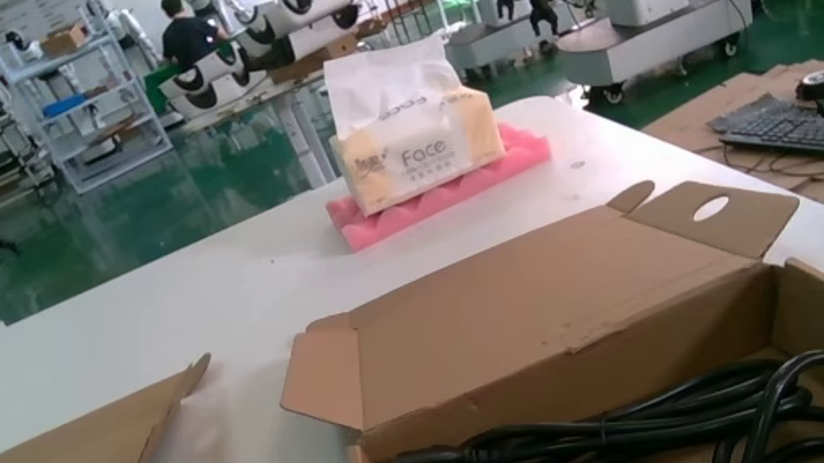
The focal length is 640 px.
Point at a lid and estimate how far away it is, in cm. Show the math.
Pixel: (542, 294)
Endpoints: (283, 406), (779, 194)
Span in the image = √((779 − 283)² + (406 − 194)²) = 539 px
Real span ≈ 31.6 cm
Distance = focal length × real span ÷ span in the image = 640 × 31.6 ÷ 539 = 37.5 cm
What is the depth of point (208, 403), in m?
0.52
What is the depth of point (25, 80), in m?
5.42
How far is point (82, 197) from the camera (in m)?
5.31
